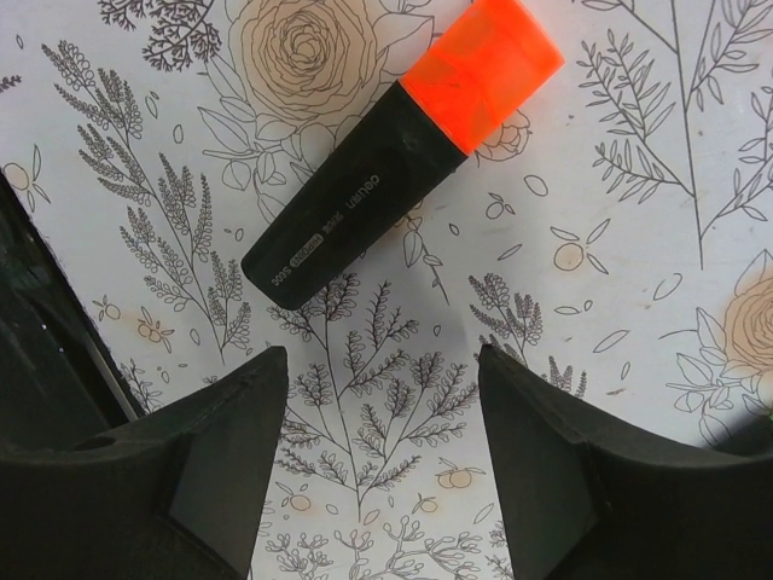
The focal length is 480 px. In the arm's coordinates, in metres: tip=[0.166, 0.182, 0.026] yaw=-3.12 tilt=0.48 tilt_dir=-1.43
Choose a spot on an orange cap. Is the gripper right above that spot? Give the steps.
Orange cap: at (495, 54)
Going straight down, the gripper lands at: (386, 332)
Gap right in the picture ≈ 0.028 m
Gap up in the picture ≈ 0.084 m
Picture right, in the arm's axes = (cos(yaw), sin(yaw)) = (cos(-3.12), sin(-3.12)) = (-1.000, -0.022)
Picture up, in the arm's axes = (-sin(yaw), cos(yaw)) = (0.022, -1.000)
Move = gap right × picture right + gap up × picture up = 0.028 × (-1.000, -0.022) + 0.084 × (0.022, -1.000) = (-0.026, -0.085) m
New position = tip + move = (0.166, 0.182) + (-0.026, -0.085) = (0.140, 0.097) m
Distance to move = √((-0.026)² + (-0.085)²) = 0.089 m
Lined up (within 0.02 m)? 0.089 ≥ 0.02, so no
